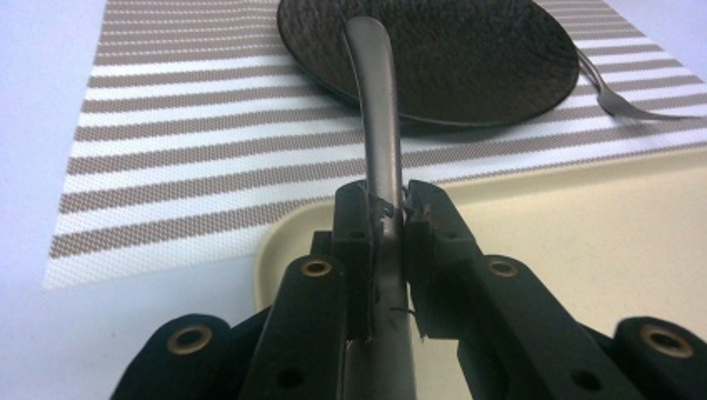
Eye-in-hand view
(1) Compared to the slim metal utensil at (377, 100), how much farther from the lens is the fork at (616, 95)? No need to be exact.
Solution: How much farther the fork at (616, 95) is than the slim metal utensil at (377, 100) from the camera: 0.14m.
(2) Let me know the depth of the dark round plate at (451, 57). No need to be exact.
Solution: The distance from the camera to the dark round plate at (451, 57) comes out to 0.26m.
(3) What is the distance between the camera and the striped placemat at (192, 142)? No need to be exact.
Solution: The striped placemat at (192, 142) has a depth from the camera of 0.20m.
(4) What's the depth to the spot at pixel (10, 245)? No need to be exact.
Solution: The camera is separated from the spot at pixel (10, 245) by 0.15m.
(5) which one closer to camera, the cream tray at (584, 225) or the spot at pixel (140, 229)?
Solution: Between the spot at pixel (140, 229) and the cream tray at (584, 225), the nearer to the camera turns out to be the spot at pixel (140, 229).
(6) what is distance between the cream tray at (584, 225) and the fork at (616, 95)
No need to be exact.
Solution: Taking depth into account, the cream tray at (584, 225) and the fork at (616, 95) are 0.14m apart.
